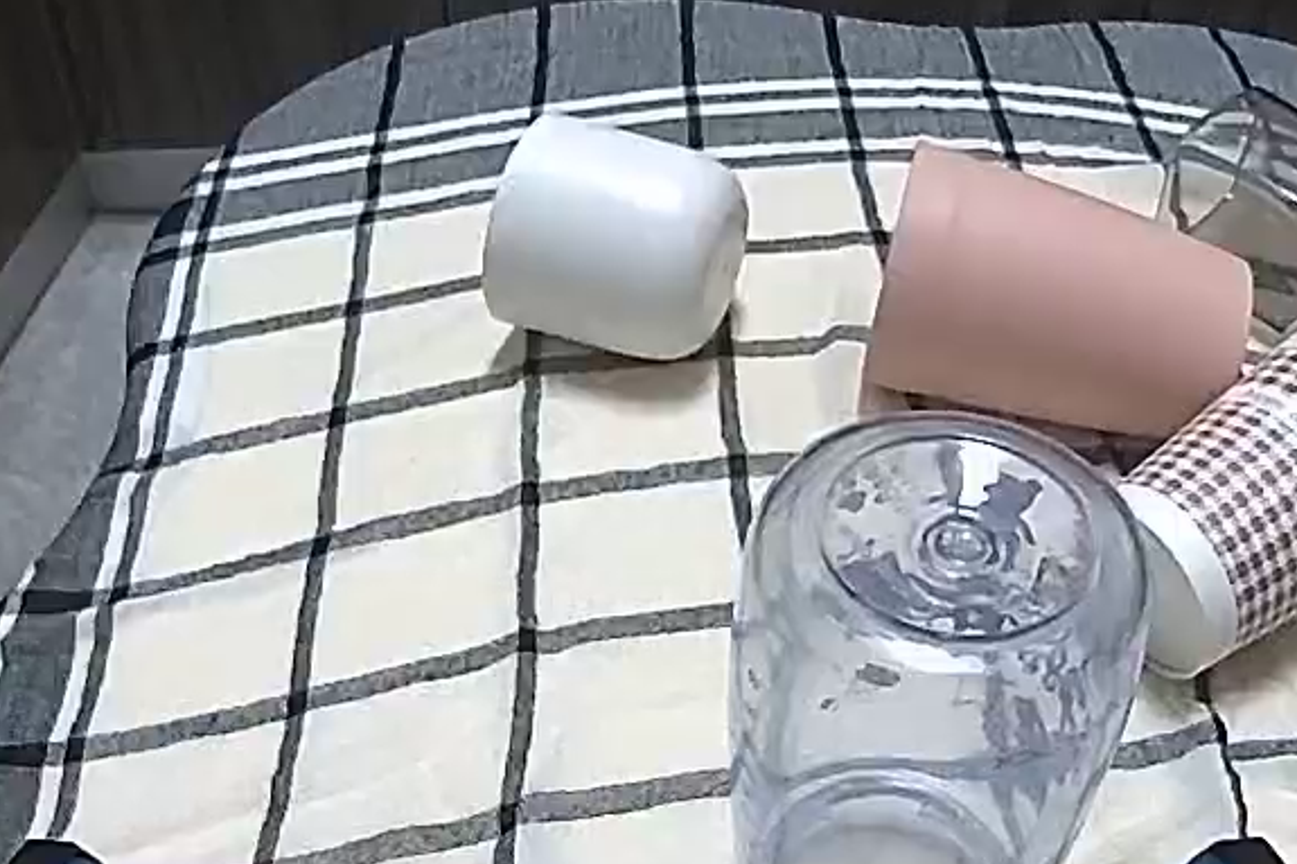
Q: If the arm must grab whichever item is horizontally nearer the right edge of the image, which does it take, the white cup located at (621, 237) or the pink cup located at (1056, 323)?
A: The pink cup
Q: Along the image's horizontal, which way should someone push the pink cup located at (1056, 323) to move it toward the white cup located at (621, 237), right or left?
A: Left
